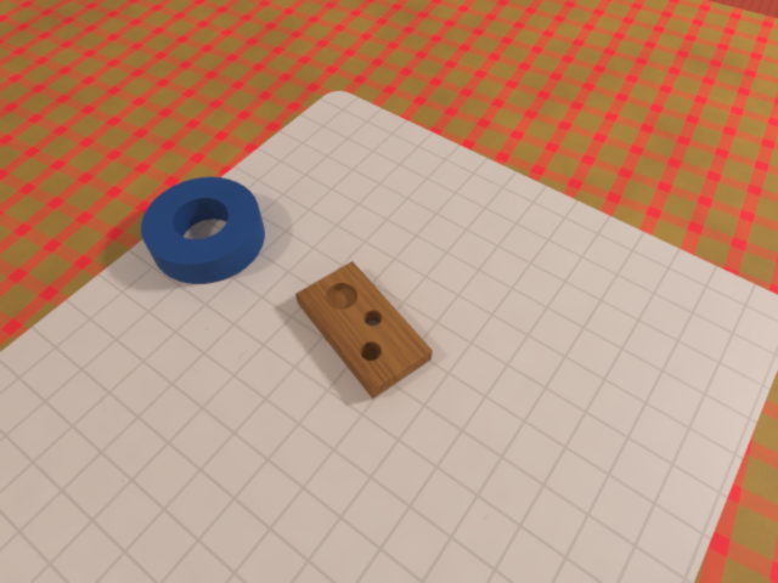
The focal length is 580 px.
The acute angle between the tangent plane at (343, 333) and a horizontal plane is 0 degrees.
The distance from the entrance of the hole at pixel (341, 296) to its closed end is 0.5 cm.
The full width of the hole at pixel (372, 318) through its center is 1.0 cm.
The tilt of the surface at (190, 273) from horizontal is 90 degrees.
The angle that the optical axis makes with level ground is 55 degrees.
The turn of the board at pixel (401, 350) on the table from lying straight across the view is 53 degrees.
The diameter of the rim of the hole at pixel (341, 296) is 1.7 cm.
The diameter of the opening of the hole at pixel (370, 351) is 1.1 cm.
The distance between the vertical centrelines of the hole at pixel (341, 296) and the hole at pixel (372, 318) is 2.2 cm.
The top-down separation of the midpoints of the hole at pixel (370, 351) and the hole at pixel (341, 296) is 3.8 cm.
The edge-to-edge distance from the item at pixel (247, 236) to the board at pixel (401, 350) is 4.1 cm.
